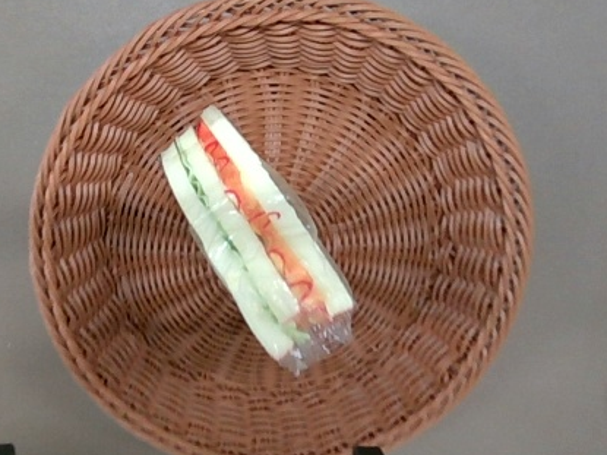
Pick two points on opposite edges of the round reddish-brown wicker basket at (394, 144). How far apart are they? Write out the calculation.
True size ≈ 28.5 cm
Opposite edges: (31, 231), (530, 231)
Apparent size = 530 - 31 = 499 px
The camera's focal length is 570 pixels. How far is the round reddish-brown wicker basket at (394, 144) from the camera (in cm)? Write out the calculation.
Distance from the camera = focal length × true size / apparent size = 570 × 28.5 / 499 = 32.6 cm
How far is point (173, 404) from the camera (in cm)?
38.1
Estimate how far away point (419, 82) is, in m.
0.312
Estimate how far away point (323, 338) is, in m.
0.263
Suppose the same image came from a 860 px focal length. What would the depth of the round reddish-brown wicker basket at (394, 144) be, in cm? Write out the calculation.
Distance from the camera = focal length × true size / apparent size = 860 × 28.5 / 499 = 49.1 cm
